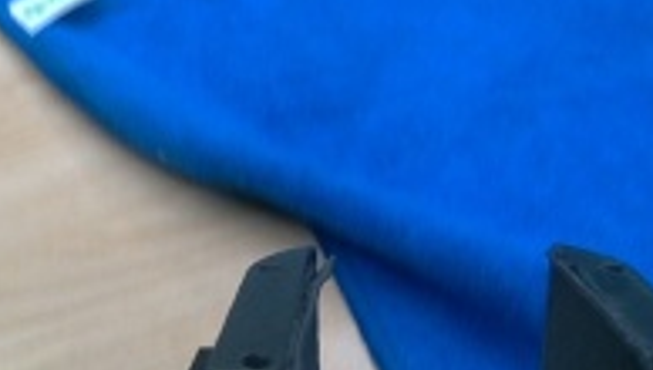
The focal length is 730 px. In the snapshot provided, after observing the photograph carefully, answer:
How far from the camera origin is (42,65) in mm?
240

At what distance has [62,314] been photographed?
18.0cm

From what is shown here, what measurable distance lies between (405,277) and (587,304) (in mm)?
104

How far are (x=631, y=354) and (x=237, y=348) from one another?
42 mm

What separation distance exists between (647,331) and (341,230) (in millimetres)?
123

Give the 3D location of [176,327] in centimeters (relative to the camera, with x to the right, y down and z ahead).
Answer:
(-3.7, 3.6, 18.0)

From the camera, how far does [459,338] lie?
178mm

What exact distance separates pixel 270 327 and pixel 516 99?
184mm

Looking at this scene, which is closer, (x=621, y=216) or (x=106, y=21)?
(x=621, y=216)

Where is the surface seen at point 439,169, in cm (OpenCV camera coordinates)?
(3.4, -0.4, 22.1)

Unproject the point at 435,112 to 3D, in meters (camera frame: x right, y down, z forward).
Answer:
(0.036, -0.023, 0.238)

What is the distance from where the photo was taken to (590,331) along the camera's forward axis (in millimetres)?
86

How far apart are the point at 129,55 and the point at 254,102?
46 millimetres

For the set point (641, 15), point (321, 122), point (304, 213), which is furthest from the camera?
point (641, 15)

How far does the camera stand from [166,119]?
22.0cm

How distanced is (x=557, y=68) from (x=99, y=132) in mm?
155

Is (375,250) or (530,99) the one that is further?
(530,99)

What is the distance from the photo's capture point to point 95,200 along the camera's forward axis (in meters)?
0.206

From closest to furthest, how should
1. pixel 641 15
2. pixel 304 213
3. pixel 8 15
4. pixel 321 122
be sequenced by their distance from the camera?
pixel 304 213 → pixel 321 122 → pixel 8 15 → pixel 641 15

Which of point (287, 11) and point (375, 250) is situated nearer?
point (375, 250)

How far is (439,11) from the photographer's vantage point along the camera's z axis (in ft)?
0.911

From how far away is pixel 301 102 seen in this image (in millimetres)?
237

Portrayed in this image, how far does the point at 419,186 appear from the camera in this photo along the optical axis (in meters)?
0.215
